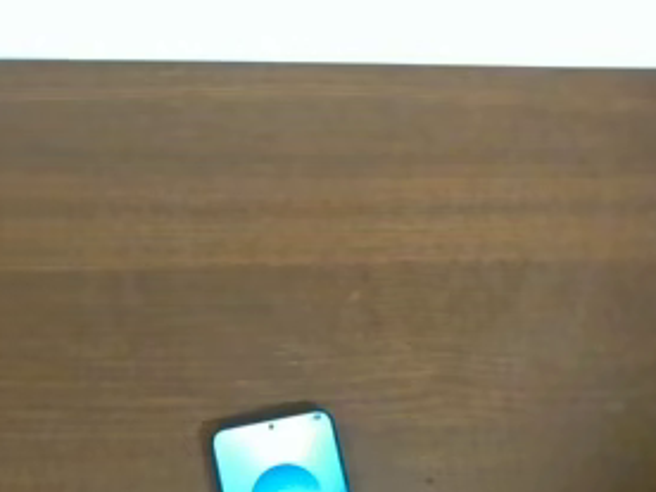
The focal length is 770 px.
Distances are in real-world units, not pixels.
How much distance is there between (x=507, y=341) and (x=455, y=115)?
165 millimetres

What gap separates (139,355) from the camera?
18.09 inches

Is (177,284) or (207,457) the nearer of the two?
(207,457)

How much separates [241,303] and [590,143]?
28.3 centimetres

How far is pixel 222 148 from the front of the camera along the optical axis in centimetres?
52.1

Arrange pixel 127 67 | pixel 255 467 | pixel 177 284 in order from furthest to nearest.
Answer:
1. pixel 127 67
2. pixel 177 284
3. pixel 255 467

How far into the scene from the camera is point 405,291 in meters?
0.515

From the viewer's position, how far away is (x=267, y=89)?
0.545 m

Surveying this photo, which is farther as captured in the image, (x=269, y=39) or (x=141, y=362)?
(x=269, y=39)

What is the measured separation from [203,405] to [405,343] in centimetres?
13.6

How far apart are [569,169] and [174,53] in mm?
287

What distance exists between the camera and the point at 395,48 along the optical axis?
560mm

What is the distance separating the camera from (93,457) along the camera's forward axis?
0.432m

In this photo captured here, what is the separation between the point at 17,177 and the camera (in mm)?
481

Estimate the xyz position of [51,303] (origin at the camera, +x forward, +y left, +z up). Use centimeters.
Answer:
(45.8, 17.1, -3.5)

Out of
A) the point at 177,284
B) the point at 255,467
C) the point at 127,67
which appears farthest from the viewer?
the point at 127,67

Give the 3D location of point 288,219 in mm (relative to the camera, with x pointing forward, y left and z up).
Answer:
(514, 27, 17)

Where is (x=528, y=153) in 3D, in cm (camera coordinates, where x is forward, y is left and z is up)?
(57.4, -13.8, 6.4)

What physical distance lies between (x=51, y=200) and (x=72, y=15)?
11.5cm

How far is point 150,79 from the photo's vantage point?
52.7 cm

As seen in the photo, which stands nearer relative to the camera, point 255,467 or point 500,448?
point 255,467

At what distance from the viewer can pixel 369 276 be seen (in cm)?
51.3

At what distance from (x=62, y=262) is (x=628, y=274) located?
1.246 ft
